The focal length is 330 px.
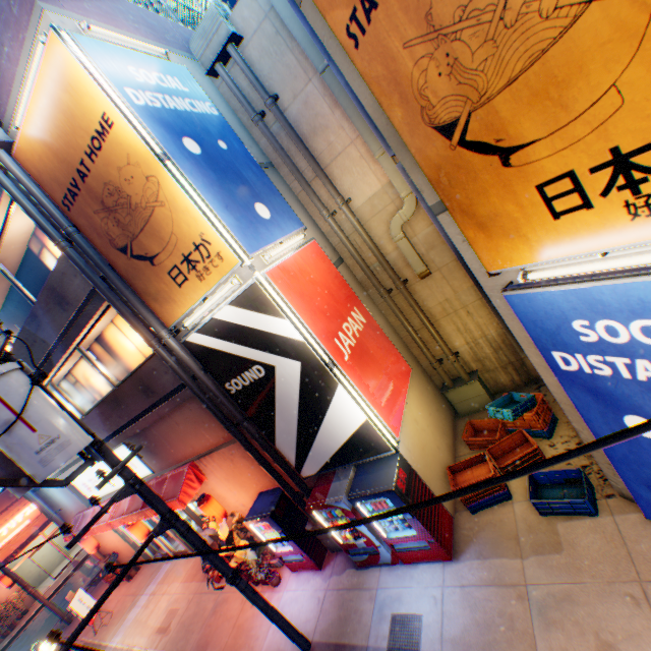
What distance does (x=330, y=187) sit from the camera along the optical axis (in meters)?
7.87

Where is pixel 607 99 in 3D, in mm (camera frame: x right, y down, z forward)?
(1882, -1509, 2170)

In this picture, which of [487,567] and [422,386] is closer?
[487,567]

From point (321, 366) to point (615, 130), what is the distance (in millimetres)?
4872

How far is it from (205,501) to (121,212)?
775 cm

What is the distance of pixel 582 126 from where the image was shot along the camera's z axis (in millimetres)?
2375

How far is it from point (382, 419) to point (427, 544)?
255 cm

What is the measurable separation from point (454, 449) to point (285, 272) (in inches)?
255

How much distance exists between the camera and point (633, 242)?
2617mm

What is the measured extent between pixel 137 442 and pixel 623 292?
41.4 ft

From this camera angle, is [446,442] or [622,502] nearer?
[622,502]

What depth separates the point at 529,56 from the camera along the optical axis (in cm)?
234

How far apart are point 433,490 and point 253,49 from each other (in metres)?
10.6

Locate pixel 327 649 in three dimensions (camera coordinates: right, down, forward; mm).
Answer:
(31, 6508, 6539)

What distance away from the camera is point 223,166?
654 cm

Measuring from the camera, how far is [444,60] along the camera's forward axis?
9.25 feet

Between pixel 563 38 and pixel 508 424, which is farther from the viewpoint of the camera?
pixel 508 424

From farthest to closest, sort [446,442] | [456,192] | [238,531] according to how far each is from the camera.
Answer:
[238,531], [446,442], [456,192]

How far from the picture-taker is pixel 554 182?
2.78 meters

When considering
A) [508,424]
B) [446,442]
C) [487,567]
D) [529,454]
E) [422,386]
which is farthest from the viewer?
[422,386]

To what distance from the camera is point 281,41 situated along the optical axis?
715 centimetres

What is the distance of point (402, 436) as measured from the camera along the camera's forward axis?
7.03 metres

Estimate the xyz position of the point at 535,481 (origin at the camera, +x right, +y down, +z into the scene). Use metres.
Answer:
(4.17, 3.10, 6.46)
